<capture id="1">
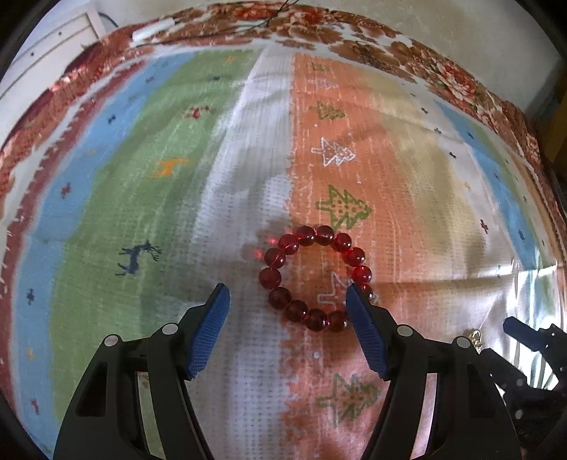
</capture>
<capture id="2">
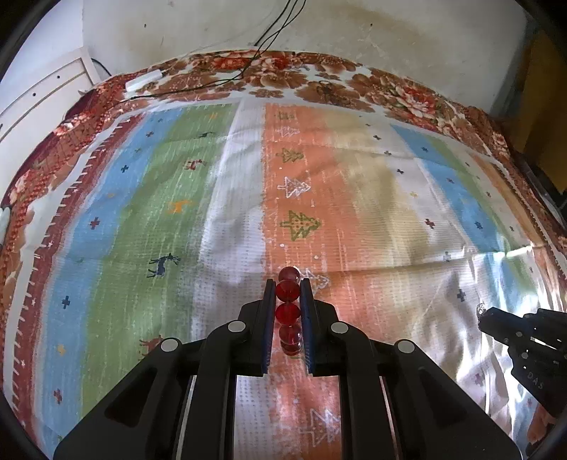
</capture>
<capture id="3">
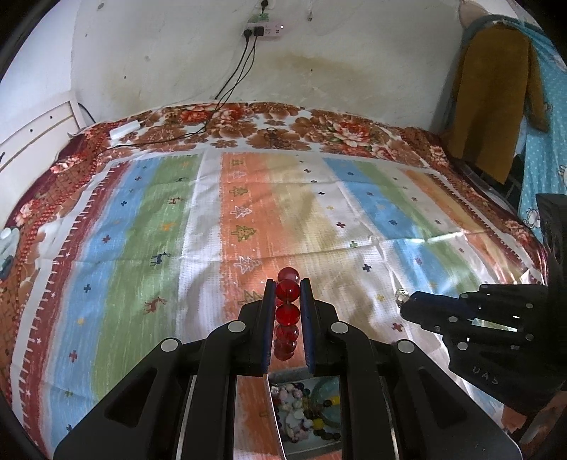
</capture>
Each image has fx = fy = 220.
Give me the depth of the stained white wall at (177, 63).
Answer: approximately 25.0 in
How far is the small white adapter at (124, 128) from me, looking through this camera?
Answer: approximately 25.2 in
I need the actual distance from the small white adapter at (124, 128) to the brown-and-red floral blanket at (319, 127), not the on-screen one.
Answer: approximately 33.2 in
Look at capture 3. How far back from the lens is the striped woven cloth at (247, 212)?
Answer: approximately 16.7 in
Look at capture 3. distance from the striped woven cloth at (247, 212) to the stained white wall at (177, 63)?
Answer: approximately 32.6 in
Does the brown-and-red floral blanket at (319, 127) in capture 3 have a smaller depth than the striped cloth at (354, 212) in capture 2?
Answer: no
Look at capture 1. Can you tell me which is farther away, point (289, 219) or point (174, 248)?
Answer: point (289, 219)
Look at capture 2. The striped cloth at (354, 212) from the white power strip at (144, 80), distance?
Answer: approximately 32.0 in
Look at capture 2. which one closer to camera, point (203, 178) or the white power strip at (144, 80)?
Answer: point (203, 178)
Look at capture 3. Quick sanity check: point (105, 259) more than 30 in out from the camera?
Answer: no
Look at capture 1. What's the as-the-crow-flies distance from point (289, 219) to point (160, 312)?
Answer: approximately 4.1 in
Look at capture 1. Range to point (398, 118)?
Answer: approximately 9.6 in
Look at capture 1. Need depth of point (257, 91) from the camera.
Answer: approximately 8.7 in
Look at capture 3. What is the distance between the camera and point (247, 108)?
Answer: approximately 32.7 in
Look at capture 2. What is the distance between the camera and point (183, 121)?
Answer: approximately 14.4 in
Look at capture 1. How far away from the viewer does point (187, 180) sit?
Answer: approximately 6.0 in
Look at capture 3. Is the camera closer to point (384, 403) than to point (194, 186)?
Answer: yes
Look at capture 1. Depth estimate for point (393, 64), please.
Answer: approximately 15.2 in
